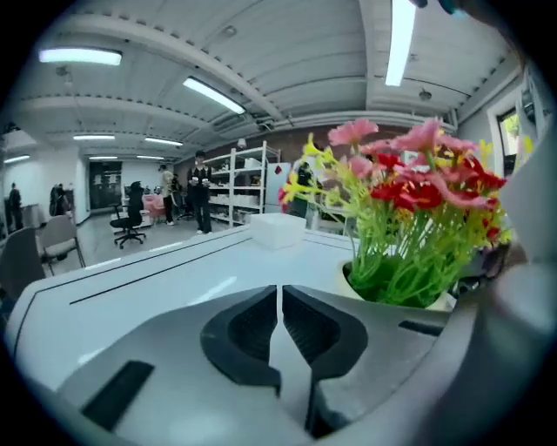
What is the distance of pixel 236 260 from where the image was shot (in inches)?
10.64

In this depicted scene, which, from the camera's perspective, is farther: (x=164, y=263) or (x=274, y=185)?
(x=274, y=185)

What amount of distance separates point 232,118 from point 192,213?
3310mm

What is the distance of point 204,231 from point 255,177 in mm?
1775

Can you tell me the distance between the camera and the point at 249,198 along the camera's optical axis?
305.7cm

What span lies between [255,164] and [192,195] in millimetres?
1590

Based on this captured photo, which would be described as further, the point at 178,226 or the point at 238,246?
the point at 178,226

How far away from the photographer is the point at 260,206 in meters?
2.912

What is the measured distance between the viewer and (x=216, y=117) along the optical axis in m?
2.812

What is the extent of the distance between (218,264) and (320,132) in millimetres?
3333

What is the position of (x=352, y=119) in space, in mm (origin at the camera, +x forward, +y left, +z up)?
(2108, -1476, 2094)

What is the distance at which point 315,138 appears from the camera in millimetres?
2681

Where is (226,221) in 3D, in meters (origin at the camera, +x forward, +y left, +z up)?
(3.802, 1.610, -0.006)

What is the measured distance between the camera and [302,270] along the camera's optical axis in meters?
0.255

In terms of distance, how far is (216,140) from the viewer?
13.404ft

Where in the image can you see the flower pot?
(351,280)

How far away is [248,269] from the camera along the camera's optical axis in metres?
0.245

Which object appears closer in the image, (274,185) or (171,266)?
(171,266)
